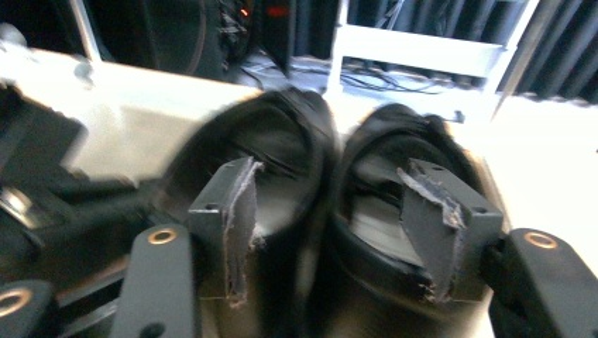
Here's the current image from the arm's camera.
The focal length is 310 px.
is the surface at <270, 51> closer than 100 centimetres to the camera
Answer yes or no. no
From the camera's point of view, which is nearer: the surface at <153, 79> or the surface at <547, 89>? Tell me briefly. The surface at <153, 79>, by the look of it.
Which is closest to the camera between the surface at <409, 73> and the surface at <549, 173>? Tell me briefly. The surface at <549, 173>, it seems.
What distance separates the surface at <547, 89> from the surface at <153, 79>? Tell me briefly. Straight line: 219.6 centimetres.
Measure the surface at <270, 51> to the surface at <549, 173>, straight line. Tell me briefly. Somewhere around 187.9 centimetres.
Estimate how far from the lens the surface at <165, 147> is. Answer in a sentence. That's 30.5 centimetres.
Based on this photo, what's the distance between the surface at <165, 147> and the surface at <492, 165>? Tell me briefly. Roughly 33.6 centimetres.
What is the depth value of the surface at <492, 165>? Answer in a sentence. The surface at <492, 165> sits about 31.7 centimetres away.
